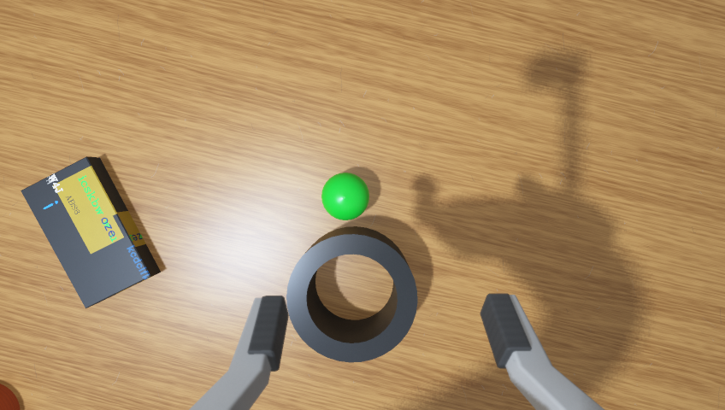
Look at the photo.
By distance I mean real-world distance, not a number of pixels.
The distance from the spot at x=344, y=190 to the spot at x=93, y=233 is 24.1 cm.
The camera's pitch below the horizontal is 86 degrees.
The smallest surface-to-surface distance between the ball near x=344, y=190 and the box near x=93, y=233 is 17.7 cm.
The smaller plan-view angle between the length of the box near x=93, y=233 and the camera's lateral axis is 64 degrees.
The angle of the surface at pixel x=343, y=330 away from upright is 0 degrees.
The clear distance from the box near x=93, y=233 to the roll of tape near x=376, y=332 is 13.5 cm.
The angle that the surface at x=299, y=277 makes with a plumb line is 90 degrees.
